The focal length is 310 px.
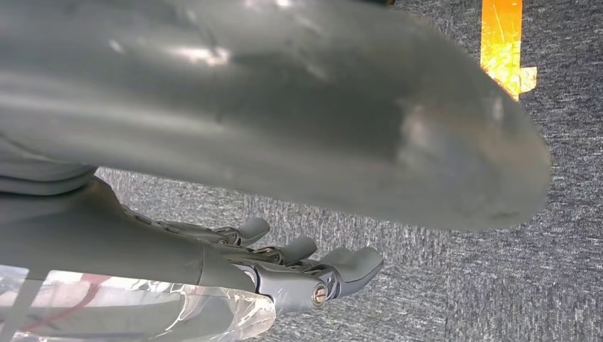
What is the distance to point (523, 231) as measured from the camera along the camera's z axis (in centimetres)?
59.9

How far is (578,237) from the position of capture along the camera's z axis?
560 mm

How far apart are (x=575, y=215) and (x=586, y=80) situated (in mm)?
256

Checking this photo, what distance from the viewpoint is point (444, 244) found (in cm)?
66.7

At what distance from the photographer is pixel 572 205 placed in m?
0.57

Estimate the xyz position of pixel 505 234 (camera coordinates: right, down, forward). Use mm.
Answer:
(414, 121, 614)

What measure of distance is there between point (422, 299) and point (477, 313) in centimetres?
10.7

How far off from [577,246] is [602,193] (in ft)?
0.35

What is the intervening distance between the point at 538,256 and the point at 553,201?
0.11 metres

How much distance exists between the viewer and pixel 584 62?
0.58 meters

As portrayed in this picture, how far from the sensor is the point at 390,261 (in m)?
0.72

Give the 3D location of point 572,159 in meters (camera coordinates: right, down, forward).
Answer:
(0.515, -0.028, 0.573)

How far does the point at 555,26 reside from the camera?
0.60 m

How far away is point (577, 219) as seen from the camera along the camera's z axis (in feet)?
1.85

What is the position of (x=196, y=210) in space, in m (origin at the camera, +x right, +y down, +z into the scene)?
(-0.356, 0.121, 1.048)

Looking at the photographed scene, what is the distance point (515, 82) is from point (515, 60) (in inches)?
1.87

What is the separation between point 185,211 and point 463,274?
870 millimetres

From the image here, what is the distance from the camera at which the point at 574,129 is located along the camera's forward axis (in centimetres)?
57.6
